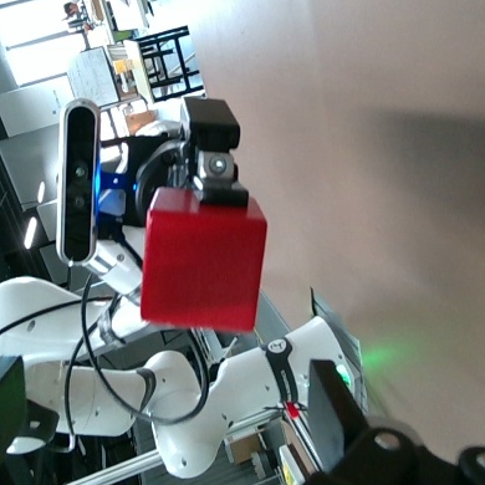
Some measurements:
Input: What is the distance between the camera and the red block located at column 204, row 249?
Output: 25.7 centimeters
Input: Measure the width of the red block located at column 204, row 249 from the image.
Output: 6.3 centimeters
